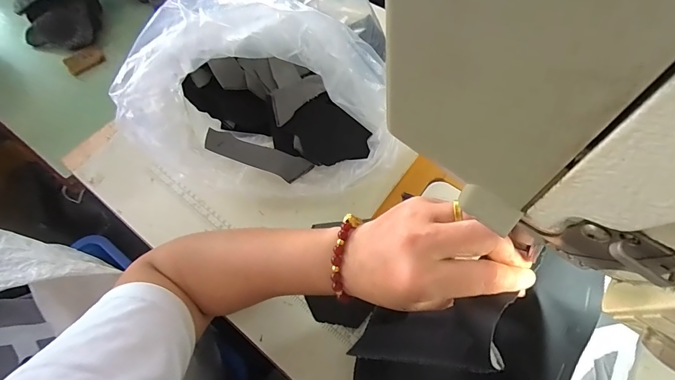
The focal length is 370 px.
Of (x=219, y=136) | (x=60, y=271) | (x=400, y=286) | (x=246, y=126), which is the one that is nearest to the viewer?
(x=400, y=286)

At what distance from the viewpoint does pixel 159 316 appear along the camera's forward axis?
0.983 feet

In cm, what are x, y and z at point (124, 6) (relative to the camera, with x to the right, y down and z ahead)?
(-42.8, -36.8, 74.2)

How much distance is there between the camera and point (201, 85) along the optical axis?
0.472 m

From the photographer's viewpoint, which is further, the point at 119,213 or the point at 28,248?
the point at 119,213

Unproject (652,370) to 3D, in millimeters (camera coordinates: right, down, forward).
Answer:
(307, 175, 359)

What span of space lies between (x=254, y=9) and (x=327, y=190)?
217mm

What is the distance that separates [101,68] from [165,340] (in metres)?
0.625

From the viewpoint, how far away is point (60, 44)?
71.3cm

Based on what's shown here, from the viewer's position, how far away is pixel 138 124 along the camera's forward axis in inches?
17.16

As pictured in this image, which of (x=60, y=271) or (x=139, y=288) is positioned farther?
(x=60, y=271)

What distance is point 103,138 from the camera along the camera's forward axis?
0.542 m

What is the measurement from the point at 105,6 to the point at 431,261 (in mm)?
831

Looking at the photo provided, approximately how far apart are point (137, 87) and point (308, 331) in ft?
1.114

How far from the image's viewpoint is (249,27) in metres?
0.370

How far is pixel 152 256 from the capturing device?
1.184ft

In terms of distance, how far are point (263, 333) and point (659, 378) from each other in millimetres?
394

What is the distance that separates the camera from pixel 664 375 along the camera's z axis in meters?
0.353

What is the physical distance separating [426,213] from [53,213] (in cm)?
85.3

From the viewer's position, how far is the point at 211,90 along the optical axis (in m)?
0.484

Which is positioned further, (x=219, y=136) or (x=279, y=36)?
(x=219, y=136)

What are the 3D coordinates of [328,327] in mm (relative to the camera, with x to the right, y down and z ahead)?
(-10, 152, 409)

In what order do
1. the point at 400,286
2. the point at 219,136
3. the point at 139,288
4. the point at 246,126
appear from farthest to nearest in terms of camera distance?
the point at 246,126 → the point at 219,136 → the point at 139,288 → the point at 400,286
